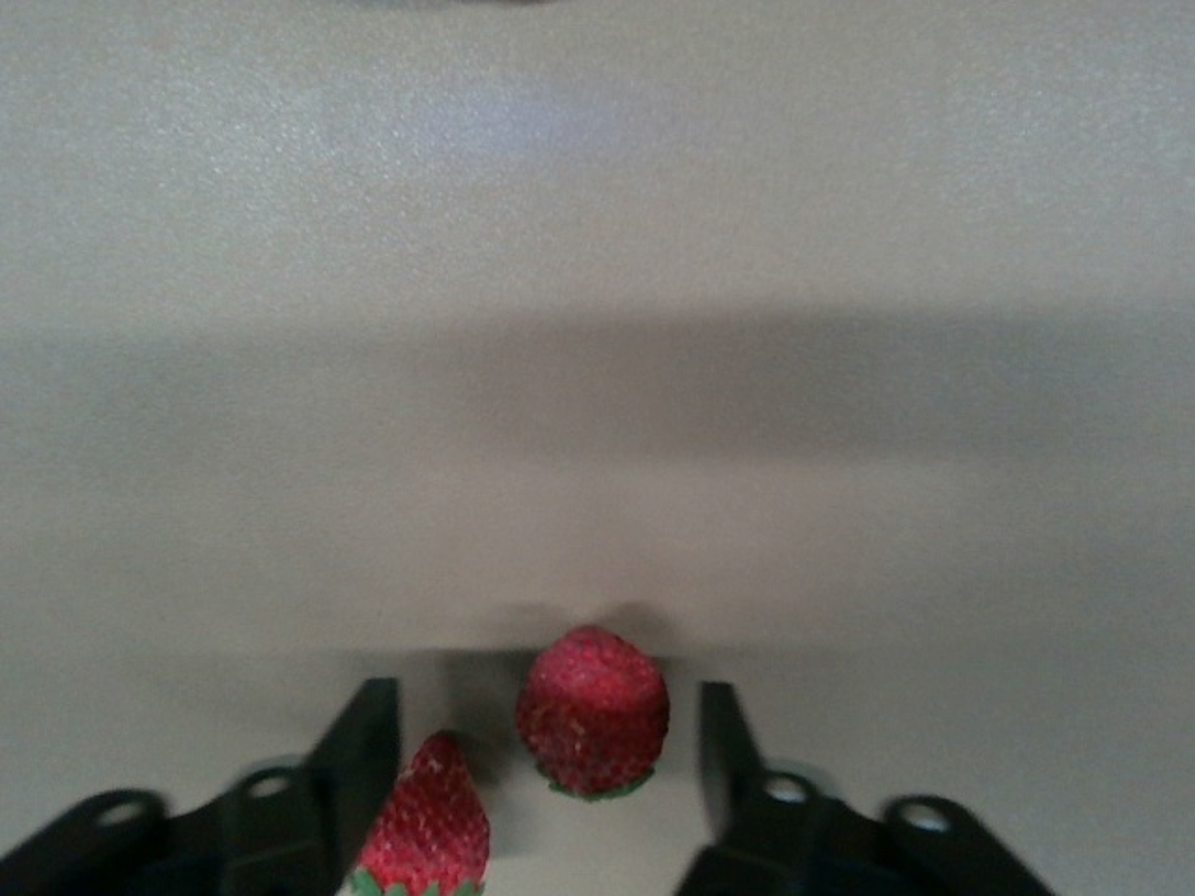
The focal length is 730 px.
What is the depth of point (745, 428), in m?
0.149
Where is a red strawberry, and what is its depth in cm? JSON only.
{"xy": [590, 717], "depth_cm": 13.9}
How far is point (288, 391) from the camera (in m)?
0.151
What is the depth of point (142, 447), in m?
0.155
